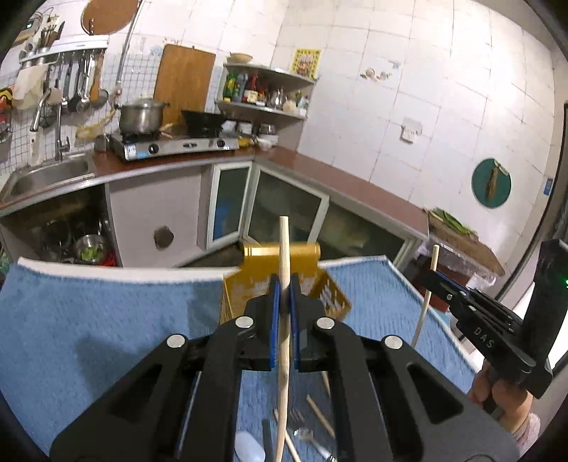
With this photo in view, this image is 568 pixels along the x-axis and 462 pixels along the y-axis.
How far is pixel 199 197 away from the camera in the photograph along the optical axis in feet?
4.042

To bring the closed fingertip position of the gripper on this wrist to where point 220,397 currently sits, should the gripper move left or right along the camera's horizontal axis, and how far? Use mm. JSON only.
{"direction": "left", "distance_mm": 17}

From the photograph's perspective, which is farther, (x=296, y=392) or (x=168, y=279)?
(x=168, y=279)

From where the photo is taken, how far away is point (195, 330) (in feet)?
0.982

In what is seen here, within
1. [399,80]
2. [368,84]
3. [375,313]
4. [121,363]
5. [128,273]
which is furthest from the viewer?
[368,84]

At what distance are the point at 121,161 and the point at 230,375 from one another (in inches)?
43.42

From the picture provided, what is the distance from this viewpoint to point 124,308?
278 mm

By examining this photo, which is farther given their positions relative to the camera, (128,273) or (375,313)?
(375,313)

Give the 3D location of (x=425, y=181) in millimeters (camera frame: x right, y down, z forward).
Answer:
(991, -319, 1288)

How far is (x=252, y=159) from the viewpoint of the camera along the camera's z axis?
1336 mm

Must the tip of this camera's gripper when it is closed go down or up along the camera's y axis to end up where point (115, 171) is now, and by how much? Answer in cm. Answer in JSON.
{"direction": "up", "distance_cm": 26.3}

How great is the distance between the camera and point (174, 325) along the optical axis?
0.961ft

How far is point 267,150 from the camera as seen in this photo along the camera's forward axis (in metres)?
1.555

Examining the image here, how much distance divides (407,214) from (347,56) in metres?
1.296

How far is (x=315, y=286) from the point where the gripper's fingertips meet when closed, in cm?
21.1

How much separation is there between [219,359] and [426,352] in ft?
1.613

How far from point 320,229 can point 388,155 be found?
77.3cm

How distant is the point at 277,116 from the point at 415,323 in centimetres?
185.6

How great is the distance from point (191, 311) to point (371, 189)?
129.6cm

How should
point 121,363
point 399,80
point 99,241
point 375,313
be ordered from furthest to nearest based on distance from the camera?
point 399,80
point 99,241
point 375,313
point 121,363

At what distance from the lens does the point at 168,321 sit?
0.294 metres

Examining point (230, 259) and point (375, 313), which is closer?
point (375, 313)

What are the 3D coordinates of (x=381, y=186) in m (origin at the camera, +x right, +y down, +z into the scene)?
(0.725, -0.298, 1.495)

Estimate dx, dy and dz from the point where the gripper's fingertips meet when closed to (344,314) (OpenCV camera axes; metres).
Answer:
(0.078, 0.079, 0.130)

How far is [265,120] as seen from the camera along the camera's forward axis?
181.7cm

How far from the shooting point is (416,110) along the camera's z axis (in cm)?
116.5

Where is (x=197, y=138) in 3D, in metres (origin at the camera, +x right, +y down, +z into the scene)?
(-0.454, -0.467, 1.035)
